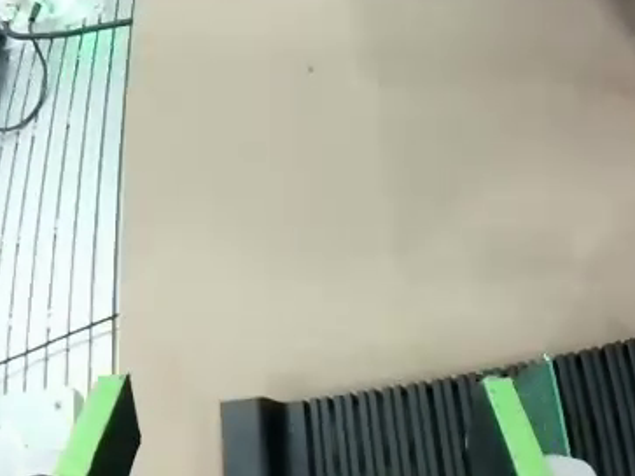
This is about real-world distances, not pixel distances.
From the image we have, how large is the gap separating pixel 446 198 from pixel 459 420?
0.542 feet

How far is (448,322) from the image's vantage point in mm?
416

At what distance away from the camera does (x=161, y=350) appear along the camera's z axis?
18.11 inches

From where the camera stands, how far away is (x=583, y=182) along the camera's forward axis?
43.2cm

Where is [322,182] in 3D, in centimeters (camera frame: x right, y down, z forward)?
(0.4, -4.3, 48.8)

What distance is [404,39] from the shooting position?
1.744ft

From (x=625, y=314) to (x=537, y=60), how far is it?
224 millimetres

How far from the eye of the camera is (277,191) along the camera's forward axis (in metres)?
0.496

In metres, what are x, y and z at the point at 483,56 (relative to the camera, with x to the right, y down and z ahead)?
(0.141, -0.152, 0.502)

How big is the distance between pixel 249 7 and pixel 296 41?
79mm

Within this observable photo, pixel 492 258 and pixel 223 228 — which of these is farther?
pixel 223 228

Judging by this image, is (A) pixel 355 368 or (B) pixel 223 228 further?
(B) pixel 223 228

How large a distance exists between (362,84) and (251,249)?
0.558ft

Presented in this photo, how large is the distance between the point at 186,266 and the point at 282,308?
9.1 centimetres

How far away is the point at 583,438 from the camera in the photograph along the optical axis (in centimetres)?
34.3

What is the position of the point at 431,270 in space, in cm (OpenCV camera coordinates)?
(8.0, 2.3, 43.5)

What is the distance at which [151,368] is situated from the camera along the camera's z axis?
45.5 centimetres

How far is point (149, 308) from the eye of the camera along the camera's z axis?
478 mm

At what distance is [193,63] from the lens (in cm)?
58.6

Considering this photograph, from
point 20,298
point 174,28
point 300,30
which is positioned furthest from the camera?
point 20,298

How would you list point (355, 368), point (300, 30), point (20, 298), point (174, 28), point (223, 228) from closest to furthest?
point (355, 368) → point (223, 228) → point (300, 30) → point (174, 28) → point (20, 298)

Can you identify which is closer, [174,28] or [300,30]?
[300,30]
